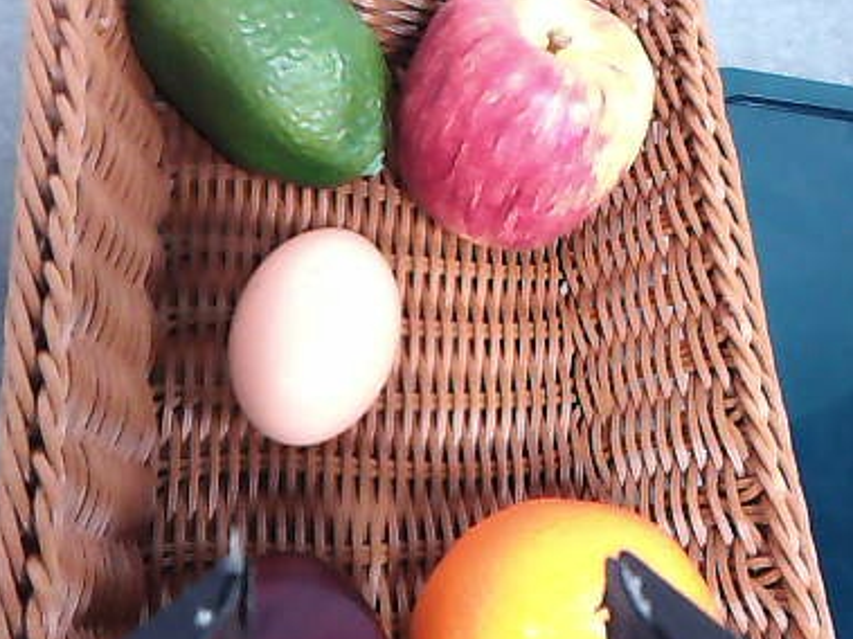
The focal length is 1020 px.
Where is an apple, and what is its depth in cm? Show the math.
Position in the image: (523, 109)
Edges: (415, 54), (623, 176)
Apparent size = √((623 − 415)² + (176 − 54)²) = 241 px
True size ≈ 6.8 cm
Depth = focal length × true size / apparent size = 1020 × 6.8 / 241 = 28.8 cm
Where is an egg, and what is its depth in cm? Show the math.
Position in the image: (313, 336)
Edges: (315, 230), (315, 446)
Apparent size = 446 − 230 = 216 px
True size ≈ 5.7 cm
Depth = focal length × true size / apparent size = 1020 × 5.7 / 216 = 26.9 cm
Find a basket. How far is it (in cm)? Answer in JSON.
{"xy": [97, 320], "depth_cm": 24.1}
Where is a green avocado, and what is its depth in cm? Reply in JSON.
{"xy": [257, 48], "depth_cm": 26.8}
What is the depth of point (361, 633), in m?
0.217
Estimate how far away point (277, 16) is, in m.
0.269
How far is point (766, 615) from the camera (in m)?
0.268
